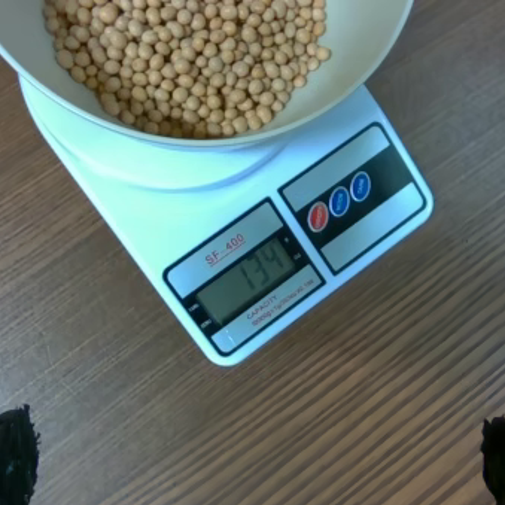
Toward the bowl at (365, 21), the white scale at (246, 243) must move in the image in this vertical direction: up.
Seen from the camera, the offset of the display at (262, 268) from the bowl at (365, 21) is 5 cm left, 11 cm down and 4 cm forward.
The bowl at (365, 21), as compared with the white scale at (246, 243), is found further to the right in the image.
